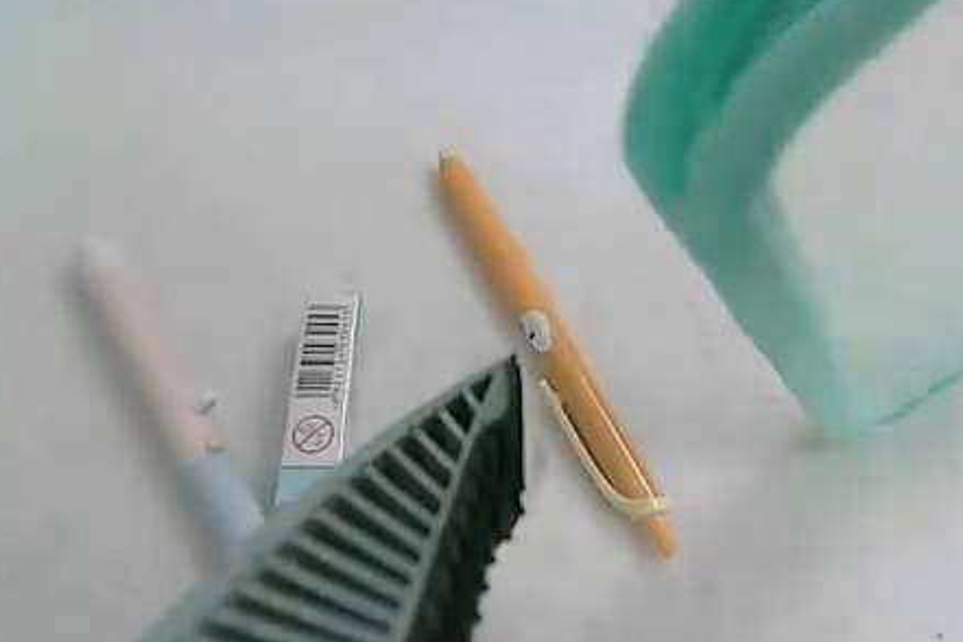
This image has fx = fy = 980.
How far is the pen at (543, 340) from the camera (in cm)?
28.6
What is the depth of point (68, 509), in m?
0.241
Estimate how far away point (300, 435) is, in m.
0.248
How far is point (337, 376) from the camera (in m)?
0.260
